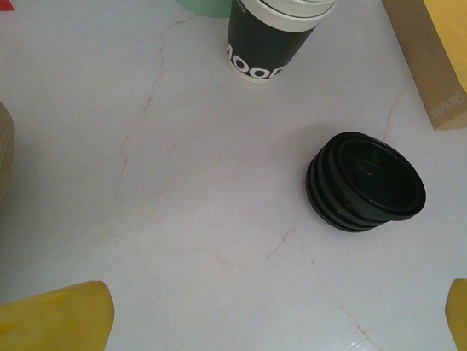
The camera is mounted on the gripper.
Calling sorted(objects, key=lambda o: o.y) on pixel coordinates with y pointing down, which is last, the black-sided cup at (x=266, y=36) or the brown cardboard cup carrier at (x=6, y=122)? the brown cardboard cup carrier
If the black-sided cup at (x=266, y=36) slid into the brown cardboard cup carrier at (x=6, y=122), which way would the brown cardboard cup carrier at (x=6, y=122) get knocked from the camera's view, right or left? left
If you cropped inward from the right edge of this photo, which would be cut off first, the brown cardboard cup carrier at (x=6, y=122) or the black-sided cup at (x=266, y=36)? the black-sided cup
